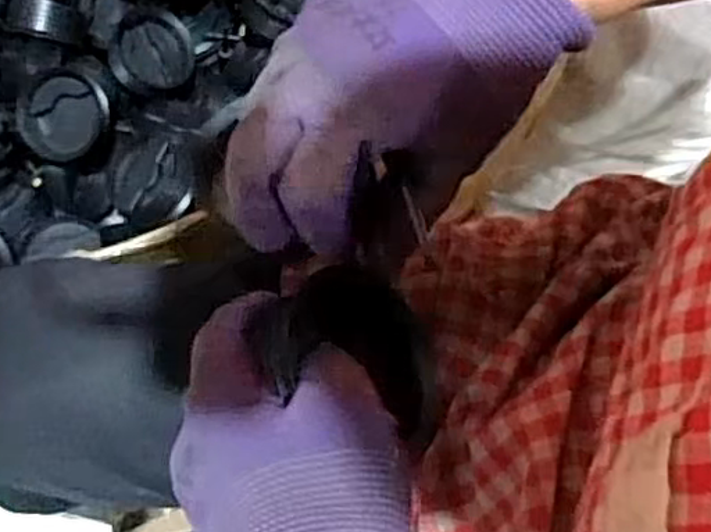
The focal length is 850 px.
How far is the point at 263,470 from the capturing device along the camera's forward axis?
0.257 meters

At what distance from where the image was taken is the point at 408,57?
280 millimetres

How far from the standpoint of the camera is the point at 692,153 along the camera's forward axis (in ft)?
2.559

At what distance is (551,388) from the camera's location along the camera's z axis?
339 millimetres

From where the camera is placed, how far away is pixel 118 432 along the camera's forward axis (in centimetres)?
35.4

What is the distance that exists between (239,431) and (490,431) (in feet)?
0.383

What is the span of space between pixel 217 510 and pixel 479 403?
139 millimetres

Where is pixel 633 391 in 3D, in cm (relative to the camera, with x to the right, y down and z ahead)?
(8.6, 4.0, 29.2)

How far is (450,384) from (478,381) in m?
0.012

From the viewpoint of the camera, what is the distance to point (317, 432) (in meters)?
0.264

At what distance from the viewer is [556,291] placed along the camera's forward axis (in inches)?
15.52

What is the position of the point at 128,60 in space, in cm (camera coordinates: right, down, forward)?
(-20.5, -18.4, 73.6)

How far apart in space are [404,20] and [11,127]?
0.494 m

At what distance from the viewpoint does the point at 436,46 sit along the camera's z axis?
0.283 m

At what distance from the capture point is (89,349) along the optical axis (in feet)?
1.171

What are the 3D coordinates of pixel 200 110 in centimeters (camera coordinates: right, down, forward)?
(-14.4, -14.3, 76.4)

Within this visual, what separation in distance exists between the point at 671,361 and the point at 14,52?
59.4 cm
